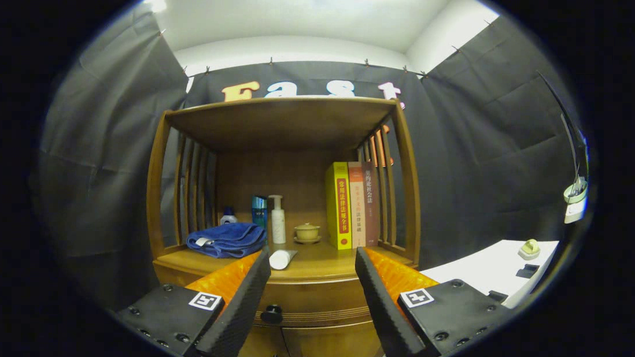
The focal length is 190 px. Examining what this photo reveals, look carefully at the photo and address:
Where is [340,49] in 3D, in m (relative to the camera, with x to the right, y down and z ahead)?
(0.236, -1.467, 1.444)

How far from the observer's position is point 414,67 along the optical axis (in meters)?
1.474

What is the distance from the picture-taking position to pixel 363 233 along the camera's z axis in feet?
1.663

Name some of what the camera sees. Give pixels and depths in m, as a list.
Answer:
- worktop (319, 263): 0.387 m
- saucer (307, 241): 0.590 m
- wooden cabinet (284, 205): 0.686 m

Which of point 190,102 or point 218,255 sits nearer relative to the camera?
point 218,255

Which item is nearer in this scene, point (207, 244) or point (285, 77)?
point (207, 244)

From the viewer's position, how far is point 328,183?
2.067ft

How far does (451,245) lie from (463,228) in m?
0.176

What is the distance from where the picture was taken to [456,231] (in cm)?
103.4

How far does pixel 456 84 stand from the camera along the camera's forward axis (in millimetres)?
1020

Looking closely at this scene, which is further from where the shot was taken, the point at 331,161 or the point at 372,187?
the point at 331,161

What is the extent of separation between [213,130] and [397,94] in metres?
1.361

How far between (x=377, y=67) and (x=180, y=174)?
1704 millimetres

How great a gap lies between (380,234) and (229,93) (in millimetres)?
1368

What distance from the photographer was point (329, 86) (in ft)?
3.995

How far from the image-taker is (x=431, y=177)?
112.0 cm

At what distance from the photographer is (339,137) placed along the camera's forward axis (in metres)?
0.617

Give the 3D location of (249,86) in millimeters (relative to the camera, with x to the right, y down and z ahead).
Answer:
(-489, -765, 1161)
